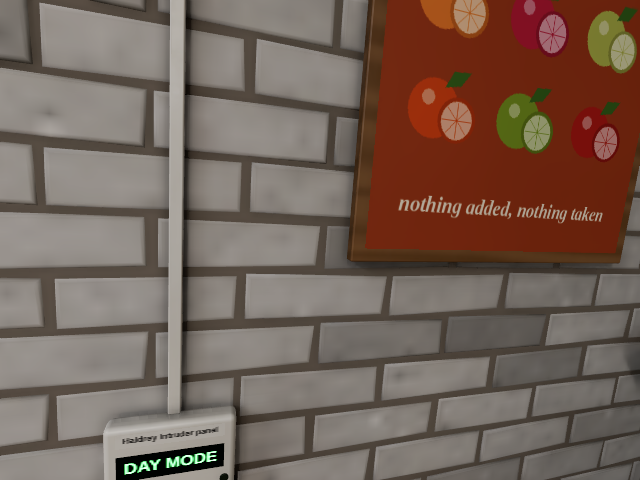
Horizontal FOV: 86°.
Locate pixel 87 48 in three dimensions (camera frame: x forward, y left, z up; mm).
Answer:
(381, 256, 211)

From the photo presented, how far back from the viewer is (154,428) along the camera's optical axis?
0.437m

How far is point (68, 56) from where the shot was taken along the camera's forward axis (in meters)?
0.377

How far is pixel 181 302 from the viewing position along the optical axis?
1.438 ft

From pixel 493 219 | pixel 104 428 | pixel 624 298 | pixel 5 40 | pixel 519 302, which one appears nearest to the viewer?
pixel 5 40

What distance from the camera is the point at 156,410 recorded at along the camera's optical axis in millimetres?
467

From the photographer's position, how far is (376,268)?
529mm

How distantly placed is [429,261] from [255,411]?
13.45 inches

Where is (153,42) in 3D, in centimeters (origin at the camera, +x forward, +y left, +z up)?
(39.8, 19.2, 22.7)

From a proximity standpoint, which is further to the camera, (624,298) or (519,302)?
(624,298)

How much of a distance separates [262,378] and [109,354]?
0.202 m

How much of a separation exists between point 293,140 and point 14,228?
0.338 m

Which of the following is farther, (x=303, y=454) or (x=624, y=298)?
(x=624, y=298)

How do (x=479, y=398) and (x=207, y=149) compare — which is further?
(x=479, y=398)

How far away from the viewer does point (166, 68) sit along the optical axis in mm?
406

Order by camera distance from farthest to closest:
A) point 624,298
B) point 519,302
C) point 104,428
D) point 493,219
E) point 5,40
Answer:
point 624,298, point 519,302, point 493,219, point 104,428, point 5,40

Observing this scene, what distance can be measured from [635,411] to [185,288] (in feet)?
3.218

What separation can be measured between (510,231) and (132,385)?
1.969 ft

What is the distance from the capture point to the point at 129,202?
1.368 ft

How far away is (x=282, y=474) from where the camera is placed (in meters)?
0.537

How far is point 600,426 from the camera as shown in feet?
2.423

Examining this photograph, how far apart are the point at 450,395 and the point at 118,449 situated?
514 mm

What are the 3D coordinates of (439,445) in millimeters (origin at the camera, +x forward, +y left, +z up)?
(619, -214, -368)
